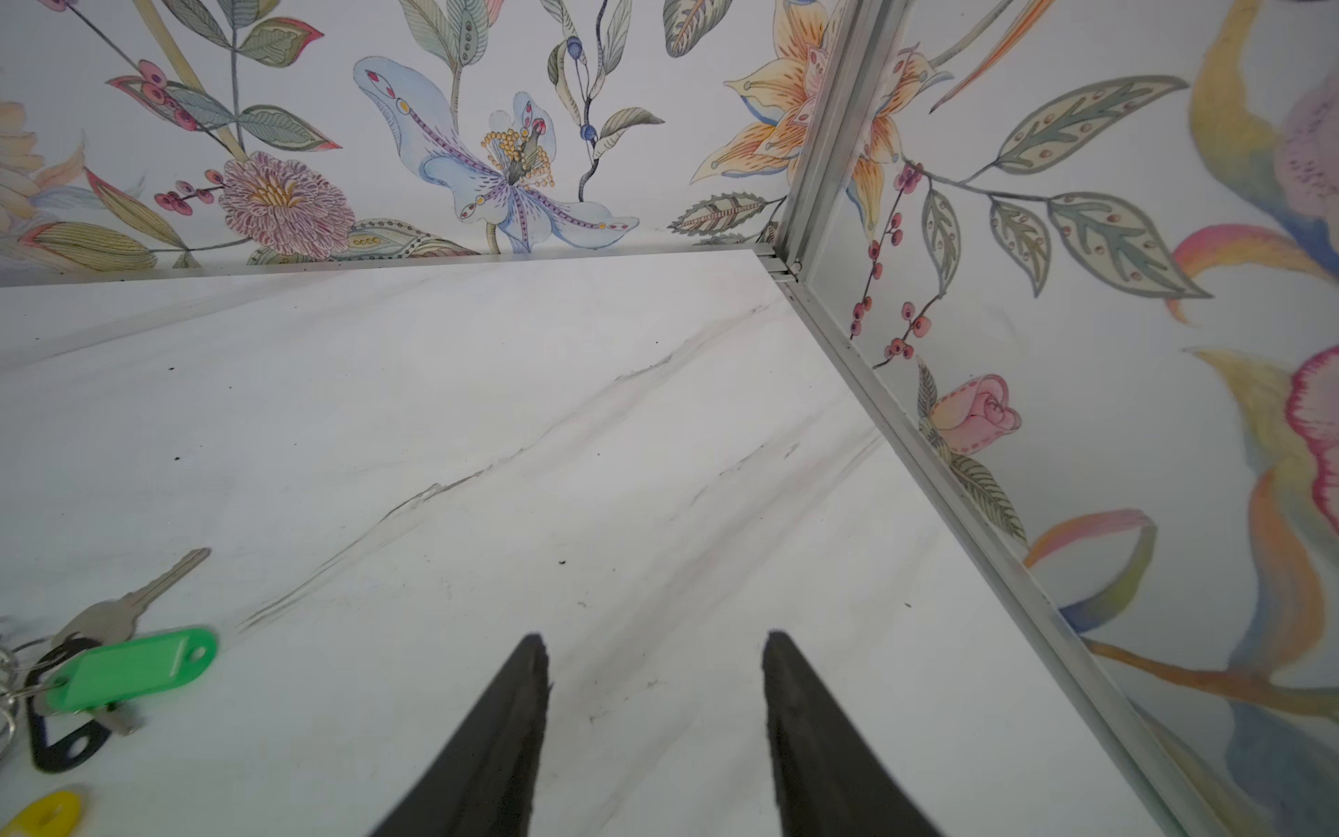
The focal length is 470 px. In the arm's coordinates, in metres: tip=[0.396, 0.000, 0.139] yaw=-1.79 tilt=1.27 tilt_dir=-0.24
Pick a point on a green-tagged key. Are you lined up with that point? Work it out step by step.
Green-tagged key: at (131, 670)
Where the gripper would land, going straight down: (617, 785)
Error right in the picture ≈ -0.194 m
Error up in the picture ≈ 0.030 m
Picture right, in the arm's axes = (cos(yaw), sin(yaw)) = (cos(-1.79), sin(-1.79)) = (-0.217, -0.976)
Picture up, in the arm's axes = (-sin(yaw), cos(yaw)) = (0.976, -0.217)
Move = error right × picture right + error up × picture up = -0.194 × (-0.217, -0.976) + 0.030 × (0.976, -0.217) = (0.071, 0.183) m
Target = tip + move = (0.396, 0.000) + (0.071, 0.183) = (0.467, 0.183) m
Distance to move = √(0.071² + 0.183²) = 0.196 m
Lined up (within 0.02 m)? 0.196 ≥ 0.02, so no
